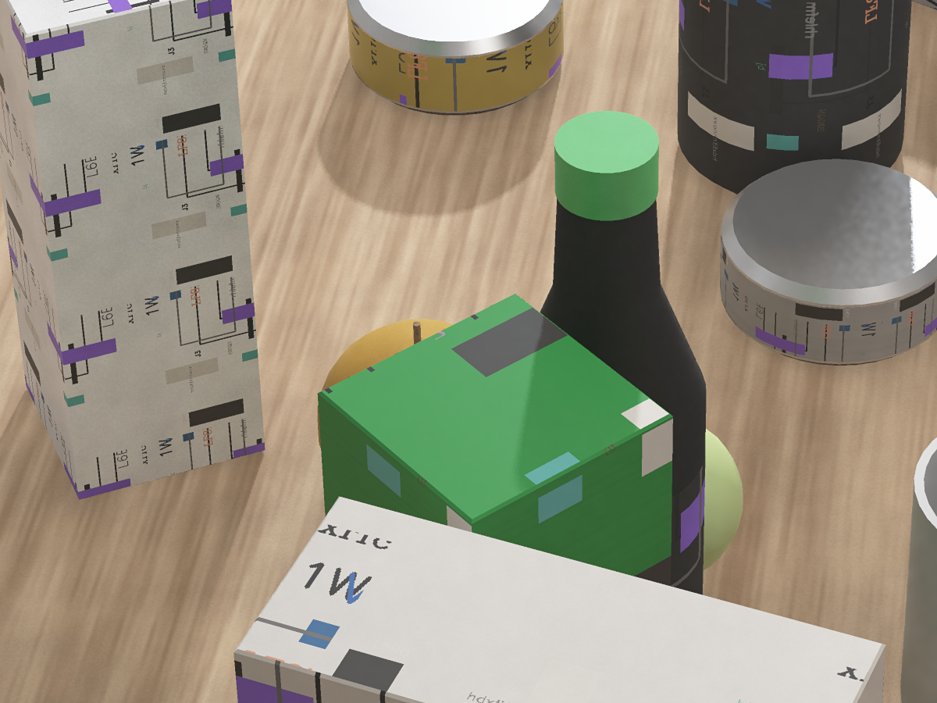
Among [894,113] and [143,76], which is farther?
[894,113]

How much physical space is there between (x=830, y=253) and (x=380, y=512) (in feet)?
1.32

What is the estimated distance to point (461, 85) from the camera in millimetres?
1503

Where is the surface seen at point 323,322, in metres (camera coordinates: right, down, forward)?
(-0.053, -0.011, 1.420)

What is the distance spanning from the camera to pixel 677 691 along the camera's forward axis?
0.97 m

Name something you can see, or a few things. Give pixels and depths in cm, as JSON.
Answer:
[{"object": "can", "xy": [832, 262], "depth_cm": 138.4}]

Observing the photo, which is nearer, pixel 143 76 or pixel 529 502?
pixel 529 502

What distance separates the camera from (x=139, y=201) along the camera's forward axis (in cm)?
127.8

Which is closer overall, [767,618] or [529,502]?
[767,618]

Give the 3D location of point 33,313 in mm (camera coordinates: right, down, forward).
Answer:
(-150, -13, 1339)

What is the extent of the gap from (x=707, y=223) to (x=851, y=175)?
65 mm

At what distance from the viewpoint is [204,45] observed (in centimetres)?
125.0

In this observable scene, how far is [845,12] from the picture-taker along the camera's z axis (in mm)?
1408

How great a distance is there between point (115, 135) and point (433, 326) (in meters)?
0.13

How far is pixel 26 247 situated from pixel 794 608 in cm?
28.7

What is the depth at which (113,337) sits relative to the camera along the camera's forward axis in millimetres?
1309

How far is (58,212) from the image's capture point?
4.162 ft

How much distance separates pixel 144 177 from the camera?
1.27 metres
